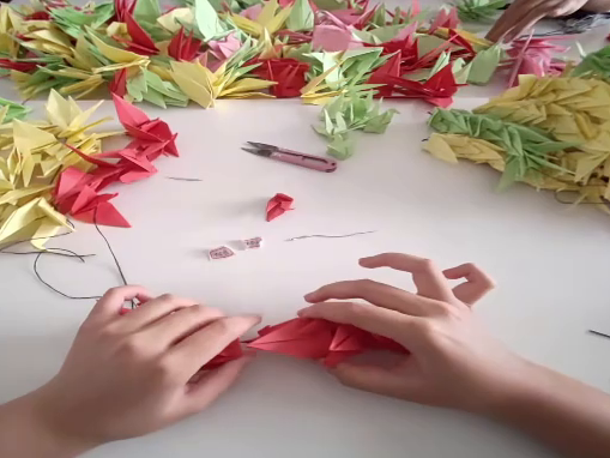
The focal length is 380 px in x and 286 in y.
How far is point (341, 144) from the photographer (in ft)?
1.323

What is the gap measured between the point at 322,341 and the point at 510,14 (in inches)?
25.21

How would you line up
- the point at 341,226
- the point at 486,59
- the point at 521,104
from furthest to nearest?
1. the point at 486,59
2. the point at 521,104
3. the point at 341,226

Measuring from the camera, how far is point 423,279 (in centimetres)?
25.2

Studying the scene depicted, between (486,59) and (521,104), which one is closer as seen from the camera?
(521,104)

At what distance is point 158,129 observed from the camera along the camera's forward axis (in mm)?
388

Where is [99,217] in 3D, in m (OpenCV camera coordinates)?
(-0.190, -0.014, 0.324)

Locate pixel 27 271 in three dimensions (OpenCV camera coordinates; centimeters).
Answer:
(-22.9, 4.7, 27.8)

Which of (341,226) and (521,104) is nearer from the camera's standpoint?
(341,226)

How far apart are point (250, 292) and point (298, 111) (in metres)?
0.314

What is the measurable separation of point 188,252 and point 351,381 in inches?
6.94

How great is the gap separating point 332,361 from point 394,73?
457mm

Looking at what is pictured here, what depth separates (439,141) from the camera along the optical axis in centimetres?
41.8

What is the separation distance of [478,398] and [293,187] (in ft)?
0.839

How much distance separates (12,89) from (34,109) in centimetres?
6.9

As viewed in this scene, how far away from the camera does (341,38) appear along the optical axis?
513 mm

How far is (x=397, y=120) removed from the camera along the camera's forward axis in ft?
1.561

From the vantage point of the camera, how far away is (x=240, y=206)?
356 mm

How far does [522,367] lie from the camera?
24.1 cm

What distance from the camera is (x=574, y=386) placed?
0.242 meters

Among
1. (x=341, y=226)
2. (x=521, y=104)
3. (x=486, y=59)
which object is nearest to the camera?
(x=341, y=226)

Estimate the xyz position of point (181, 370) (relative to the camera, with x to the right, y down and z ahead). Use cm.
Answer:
(-6.4, 9.7, 18.6)
